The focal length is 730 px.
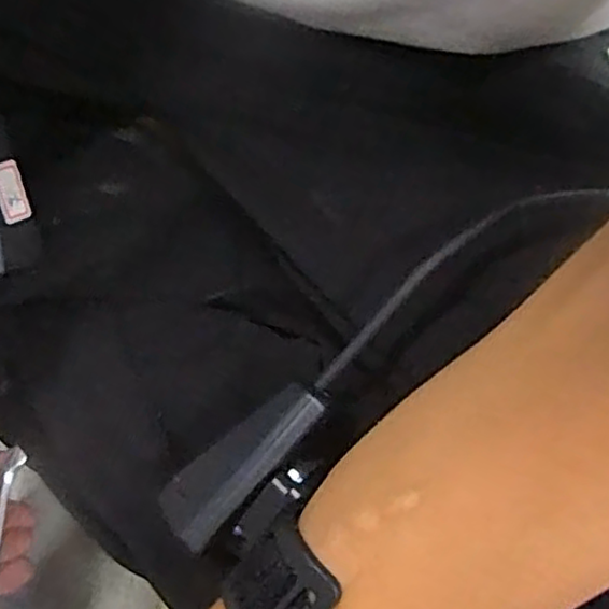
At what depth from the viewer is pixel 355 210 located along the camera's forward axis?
29.9 centimetres

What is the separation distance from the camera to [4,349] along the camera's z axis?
0.352 metres

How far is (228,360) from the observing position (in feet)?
0.958

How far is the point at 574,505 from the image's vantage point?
6.84 inches

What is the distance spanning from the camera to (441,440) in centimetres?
19.3

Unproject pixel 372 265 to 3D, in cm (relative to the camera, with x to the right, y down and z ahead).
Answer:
(2.4, -1.3, 29.1)

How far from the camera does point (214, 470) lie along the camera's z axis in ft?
0.806

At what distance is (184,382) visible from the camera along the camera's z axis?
0.967 ft

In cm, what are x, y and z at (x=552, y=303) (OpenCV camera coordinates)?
(6.0, 0.2, 19.9)

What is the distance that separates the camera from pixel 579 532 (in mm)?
175

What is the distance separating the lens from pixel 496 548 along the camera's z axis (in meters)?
0.179

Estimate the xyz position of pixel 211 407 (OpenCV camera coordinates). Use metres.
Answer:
(-0.037, 0.041, 0.282)
